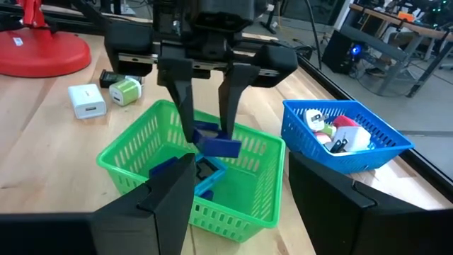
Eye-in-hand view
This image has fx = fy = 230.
**Is the blue tray near [357, 154] too far for the gripper's fingertips, given they can travel 0.1 meters at most?
a) No
b) Yes**
b

**With fingertips that can travel 0.6 meters in a straight line, would the gripper manage to reach the white block near [88, 100]?
a) Yes
b) No**
a

